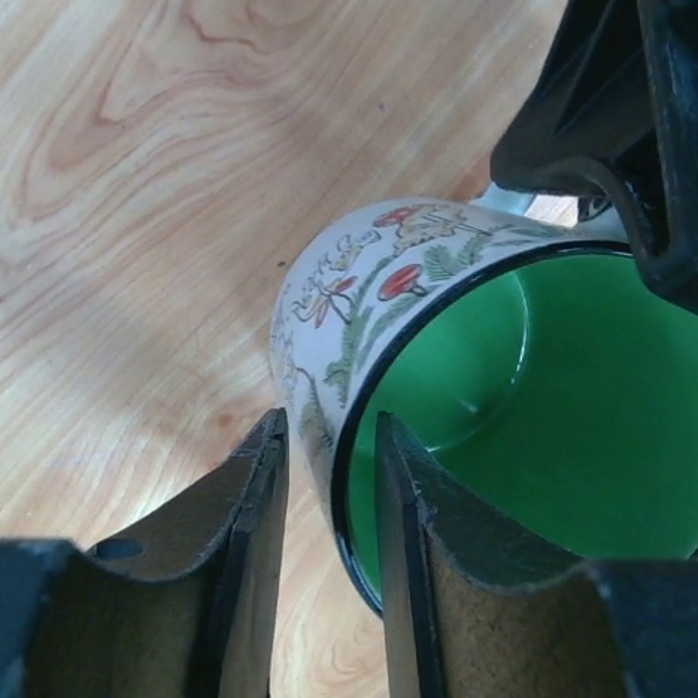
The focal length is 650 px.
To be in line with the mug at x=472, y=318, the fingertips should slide 1.9 inches to the right.
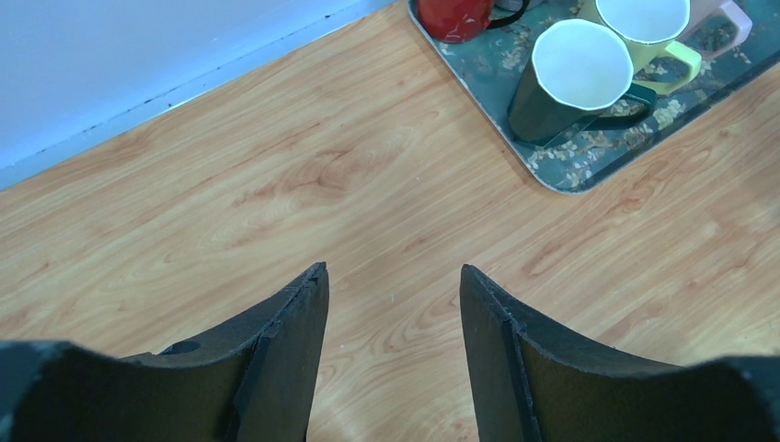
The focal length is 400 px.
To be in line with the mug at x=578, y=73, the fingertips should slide 5.8 inches to the right.
